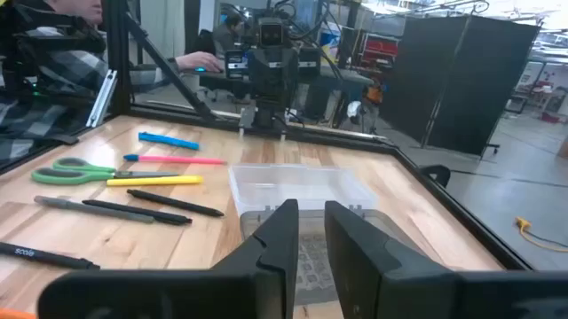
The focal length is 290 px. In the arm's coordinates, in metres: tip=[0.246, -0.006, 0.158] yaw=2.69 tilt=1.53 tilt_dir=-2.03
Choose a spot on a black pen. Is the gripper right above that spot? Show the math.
Black pen: at (138, 194)
Where the gripper would land: below the image
Gap right in the image ≈ -0.185 m
Gap up in the image ≈ 0.265 m
Image right, in the arm's axes = (cos(yaw), sin(yaw)) = (cos(2.69), sin(2.69)) = (-0.900, 0.436)
Image up, in the arm's axes = (-sin(yaw), cos(yaw)) = (-0.436, -0.900)
Move = gap right × image right + gap up × image up = -0.185 × (-0.900, 0.436) + 0.265 × (-0.436, -0.900) = (0.051, -0.319) m
New position = tip + move = (0.246, -0.006) + (0.051, -0.319) = (0.297, -0.325) m
Length of the move = √(0.051² + (-0.319)²) = 0.323 m
Lined up (within 0.02 m)? 0.323 ≥ 0.02, so no
